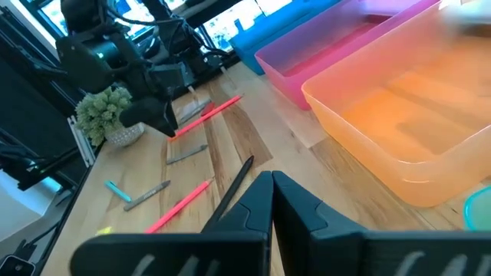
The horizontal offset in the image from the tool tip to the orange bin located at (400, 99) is 17.9 centimetres right.
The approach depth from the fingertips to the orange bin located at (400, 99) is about 21.8 centimetres.
